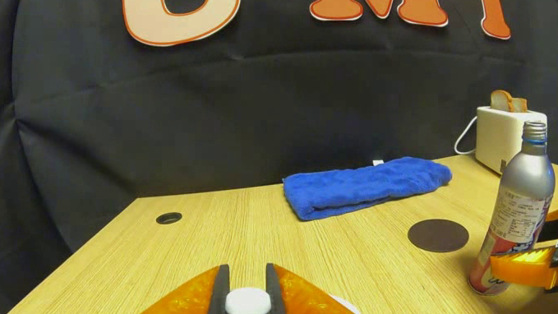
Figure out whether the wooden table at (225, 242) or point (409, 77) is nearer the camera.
Pretty sure it's the wooden table at (225, 242).
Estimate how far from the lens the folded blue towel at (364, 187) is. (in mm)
It's roughly 494 mm from the lens.
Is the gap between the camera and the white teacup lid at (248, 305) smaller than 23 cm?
Yes
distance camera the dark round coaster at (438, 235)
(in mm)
Looks like 330 mm.
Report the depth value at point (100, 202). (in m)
That's 0.580 m.
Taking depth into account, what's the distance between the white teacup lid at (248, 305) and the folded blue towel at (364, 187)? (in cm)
Close to 43.2 cm.
